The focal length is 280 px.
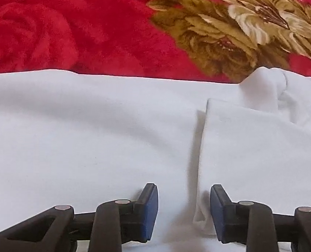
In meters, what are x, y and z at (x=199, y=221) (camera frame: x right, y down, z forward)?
(0.026, 0.058, 0.159)

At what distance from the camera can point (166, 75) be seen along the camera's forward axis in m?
0.236

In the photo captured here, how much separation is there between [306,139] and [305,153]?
0.040 ft

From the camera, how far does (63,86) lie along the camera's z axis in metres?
0.182

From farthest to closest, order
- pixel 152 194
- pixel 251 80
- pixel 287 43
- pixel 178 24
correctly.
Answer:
pixel 287 43 → pixel 178 24 → pixel 251 80 → pixel 152 194

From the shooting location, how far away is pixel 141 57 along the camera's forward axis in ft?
0.784

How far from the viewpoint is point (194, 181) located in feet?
0.572

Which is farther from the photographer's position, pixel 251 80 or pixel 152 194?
pixel 251 80

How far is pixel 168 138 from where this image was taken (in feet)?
0.613

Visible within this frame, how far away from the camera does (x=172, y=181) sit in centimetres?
17.2

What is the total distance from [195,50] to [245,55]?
0.062 metres

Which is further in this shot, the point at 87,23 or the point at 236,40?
the point at 236,40

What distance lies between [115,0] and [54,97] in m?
0.148

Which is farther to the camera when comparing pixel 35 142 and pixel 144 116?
pixel 144 116

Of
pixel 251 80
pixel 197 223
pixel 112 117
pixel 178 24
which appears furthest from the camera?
pixel 178 24

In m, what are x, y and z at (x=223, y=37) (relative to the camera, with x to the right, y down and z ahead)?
(0.075, -0.101, 0.292)

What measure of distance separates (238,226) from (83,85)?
5.58 inches

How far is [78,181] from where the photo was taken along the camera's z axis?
0.158 meters

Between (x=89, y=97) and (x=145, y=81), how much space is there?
5.2 cm

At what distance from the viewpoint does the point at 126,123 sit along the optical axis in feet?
0.604

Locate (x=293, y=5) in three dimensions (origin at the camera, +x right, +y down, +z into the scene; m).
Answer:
(0.240, -0.218, 0.409)

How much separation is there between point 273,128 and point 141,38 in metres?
0.146

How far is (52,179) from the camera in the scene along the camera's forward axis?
0.502 feet
